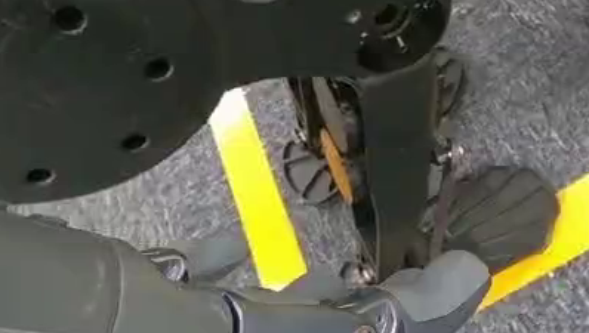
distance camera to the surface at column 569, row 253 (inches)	28
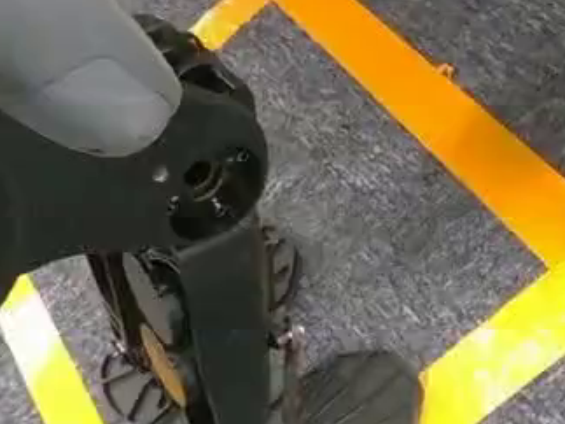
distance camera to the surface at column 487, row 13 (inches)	38
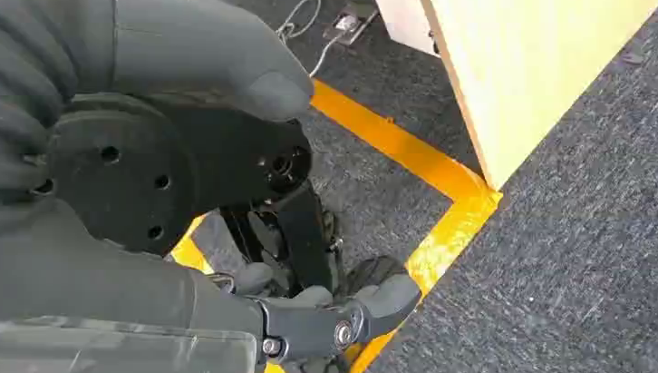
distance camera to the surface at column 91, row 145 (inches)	8
